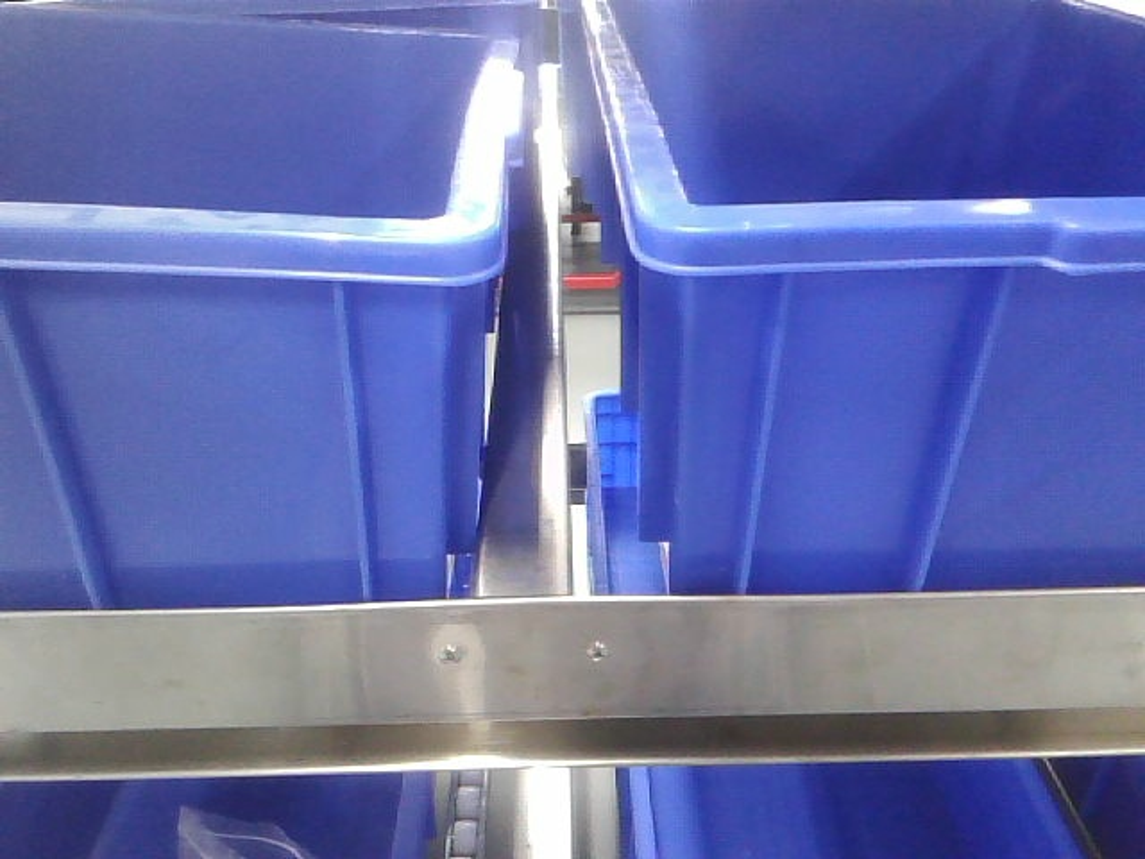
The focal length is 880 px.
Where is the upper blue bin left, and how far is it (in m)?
(253, 251), 0.250 m
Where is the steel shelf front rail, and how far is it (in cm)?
(494, 686), 35.5 cm
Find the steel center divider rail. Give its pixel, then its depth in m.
(525, 548), 0.358 m
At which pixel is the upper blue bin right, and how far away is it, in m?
(886, 258), 0.255 m
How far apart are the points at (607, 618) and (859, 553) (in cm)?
10.0
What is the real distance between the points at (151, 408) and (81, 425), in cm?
2.5
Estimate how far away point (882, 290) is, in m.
0.278
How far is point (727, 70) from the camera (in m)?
0.672
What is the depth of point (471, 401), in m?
0.331
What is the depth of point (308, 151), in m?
0.571
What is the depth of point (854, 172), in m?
0.713
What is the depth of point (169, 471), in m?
0.312
